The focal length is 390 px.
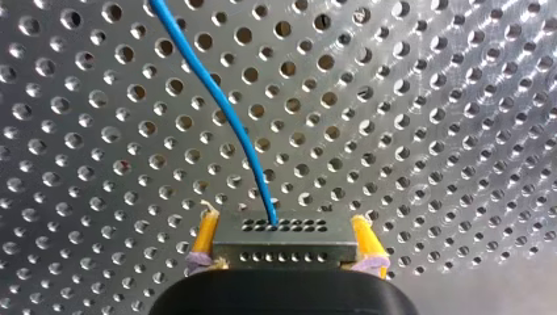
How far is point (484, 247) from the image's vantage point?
0.267 metres

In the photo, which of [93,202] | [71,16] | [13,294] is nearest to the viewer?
[71,16]

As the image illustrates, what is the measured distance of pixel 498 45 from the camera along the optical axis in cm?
21.2

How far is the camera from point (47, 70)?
0.664 feet

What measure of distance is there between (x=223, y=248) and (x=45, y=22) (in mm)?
156

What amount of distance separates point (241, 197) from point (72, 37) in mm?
121

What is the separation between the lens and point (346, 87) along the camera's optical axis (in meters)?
0.215

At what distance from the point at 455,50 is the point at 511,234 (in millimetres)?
134

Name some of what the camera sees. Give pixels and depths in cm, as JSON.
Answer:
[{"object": "grey connector", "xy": [283, 243], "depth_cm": 11.1}]

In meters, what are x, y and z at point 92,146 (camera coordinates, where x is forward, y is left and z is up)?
(0.218, 0.103, 0.012)

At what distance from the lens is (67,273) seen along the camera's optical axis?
0.251 meters

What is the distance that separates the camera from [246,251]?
0.369 feet

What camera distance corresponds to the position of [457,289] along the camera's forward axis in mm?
281

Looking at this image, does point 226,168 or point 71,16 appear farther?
point 226,168

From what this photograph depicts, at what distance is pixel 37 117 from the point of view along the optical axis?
20.9 centimetres

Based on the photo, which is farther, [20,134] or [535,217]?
[535,217]

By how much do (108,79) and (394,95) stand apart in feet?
0.501

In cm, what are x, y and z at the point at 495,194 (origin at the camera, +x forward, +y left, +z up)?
(25.3, -13.7, -1.7)
